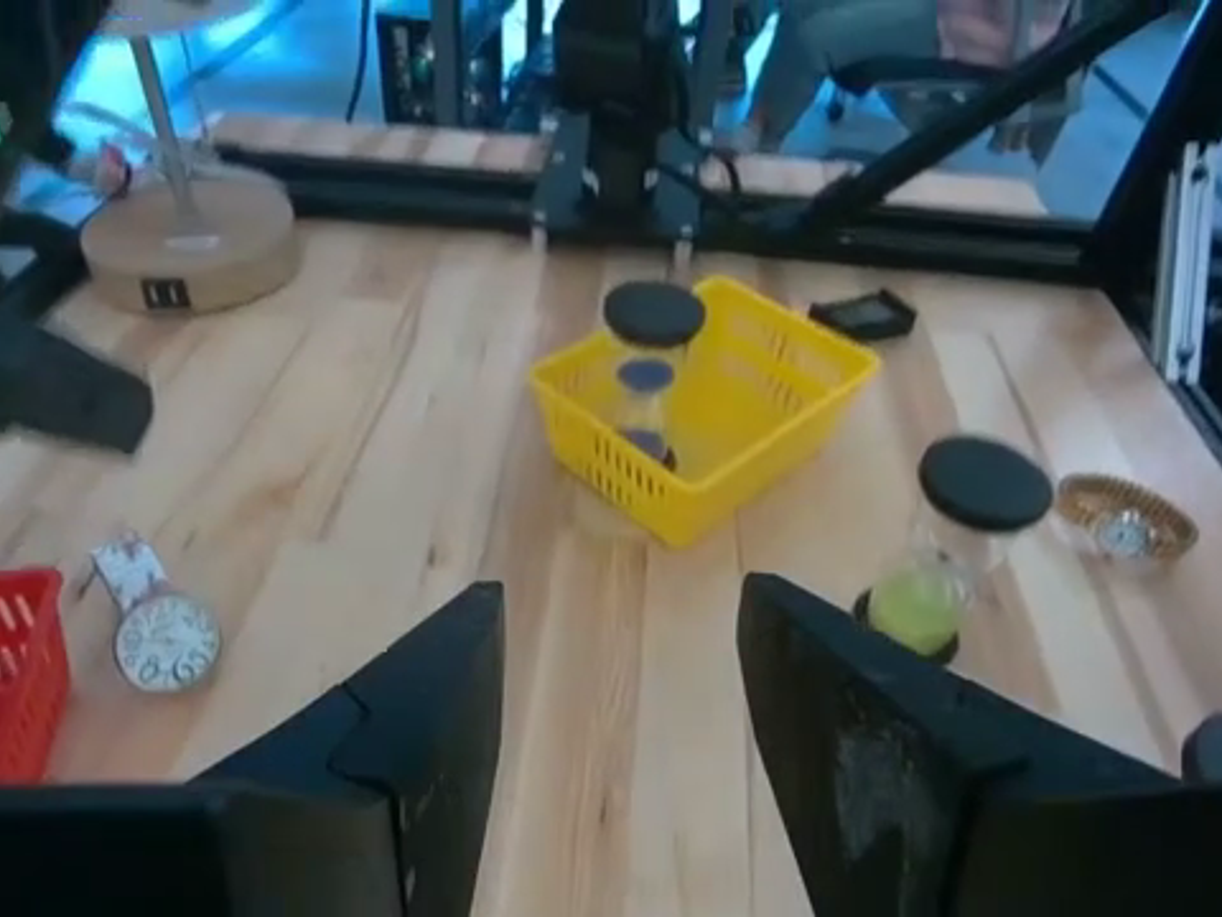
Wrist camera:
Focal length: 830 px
Prompt: Any idea how wide the black cap at (655, 314) is?
Response: ~1.8 in

Prompt: Which of the yellow basket and the small watch at (169, 635) is at the front, depth-wise?
Response: the small watch

Prompt: the depth at the black cap at (655, 314)?
Response: ~14.6 in

